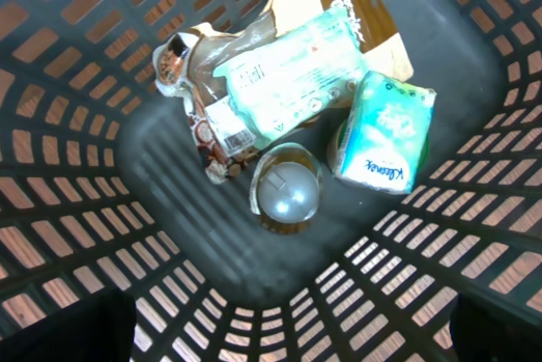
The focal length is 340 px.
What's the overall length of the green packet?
Around 12.2 cm, longest side.
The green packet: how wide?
roughly 6.9 cm
